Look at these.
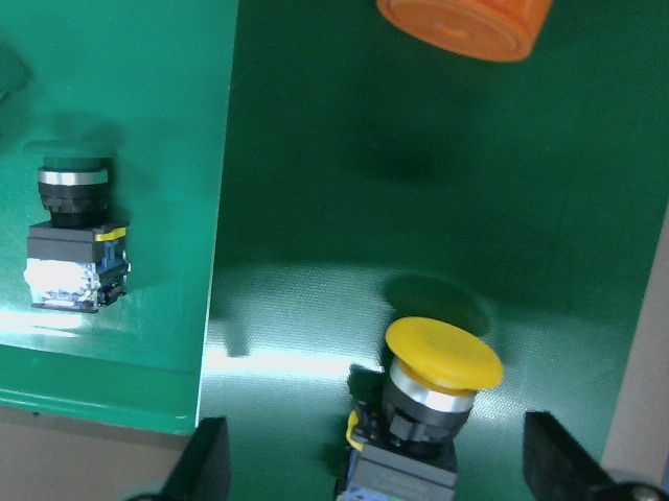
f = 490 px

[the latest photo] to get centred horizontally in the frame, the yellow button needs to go left.
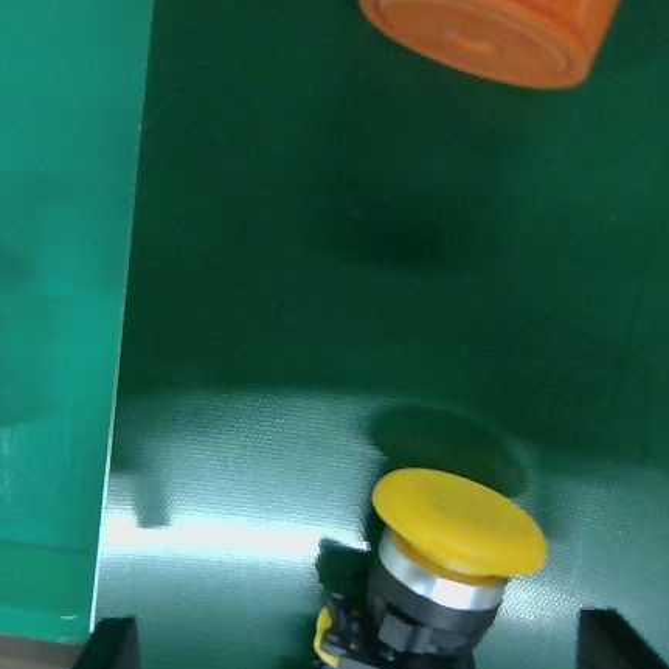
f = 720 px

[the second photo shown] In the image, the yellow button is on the right.
